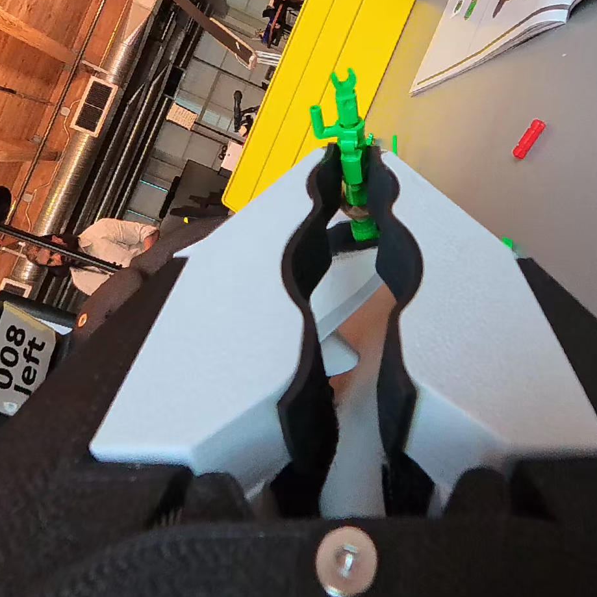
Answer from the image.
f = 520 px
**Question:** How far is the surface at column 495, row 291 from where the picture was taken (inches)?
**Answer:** ~3.4 in

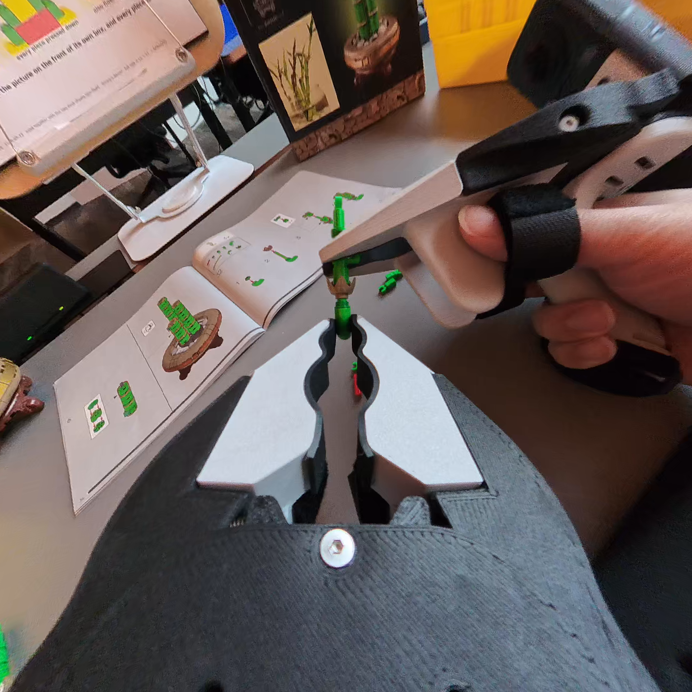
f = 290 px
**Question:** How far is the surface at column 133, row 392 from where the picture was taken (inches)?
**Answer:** ~10.5 in

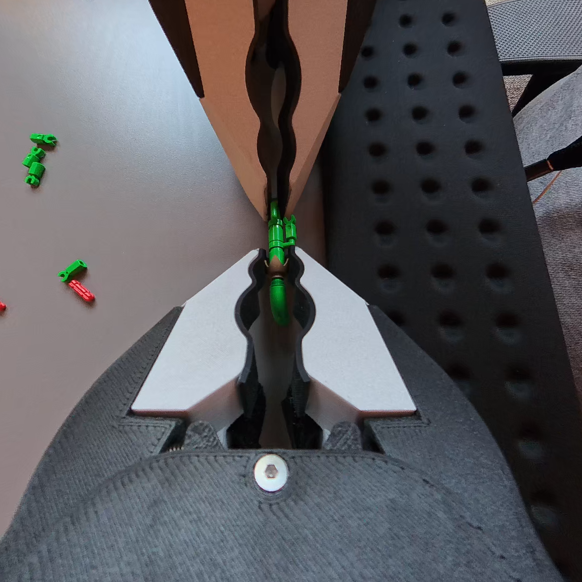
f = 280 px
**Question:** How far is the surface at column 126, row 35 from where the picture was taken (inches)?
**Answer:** ~7.4 in

